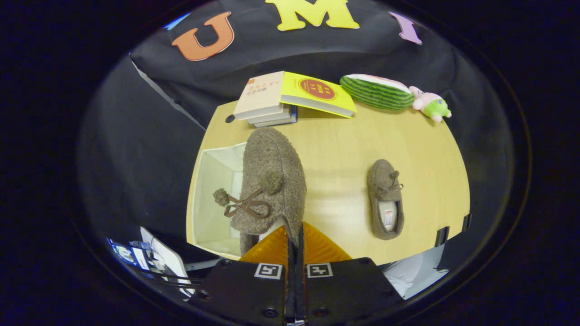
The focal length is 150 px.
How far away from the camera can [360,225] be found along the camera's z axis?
0.338m

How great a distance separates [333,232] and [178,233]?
0.983 metres

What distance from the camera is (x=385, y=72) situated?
520 millimetres

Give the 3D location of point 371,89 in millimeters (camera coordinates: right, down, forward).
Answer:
(271, -320, 402)

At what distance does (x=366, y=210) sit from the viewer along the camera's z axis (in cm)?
35.1

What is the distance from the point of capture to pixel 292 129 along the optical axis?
1.719 feet

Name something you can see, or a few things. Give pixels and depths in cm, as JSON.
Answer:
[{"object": "round light wooden table", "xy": [339, 149], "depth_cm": 45.1}, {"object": "open white fabric storage box", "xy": [217, 180], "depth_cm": 38.9}]

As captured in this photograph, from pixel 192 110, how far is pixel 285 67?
674 millimetres

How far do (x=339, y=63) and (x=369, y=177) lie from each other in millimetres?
639

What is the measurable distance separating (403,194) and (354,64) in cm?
70.2

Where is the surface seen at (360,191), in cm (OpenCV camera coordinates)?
(17.9, 7.3, 37.8)

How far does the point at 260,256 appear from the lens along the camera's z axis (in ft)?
0.270

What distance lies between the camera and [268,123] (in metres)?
0.522

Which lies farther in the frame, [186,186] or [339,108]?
[186,186]

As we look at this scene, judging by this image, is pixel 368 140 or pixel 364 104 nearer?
pixel 368 140

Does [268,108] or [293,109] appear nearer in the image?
[268,108]

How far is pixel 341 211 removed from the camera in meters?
0.367

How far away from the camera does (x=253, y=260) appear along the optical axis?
0.252ft
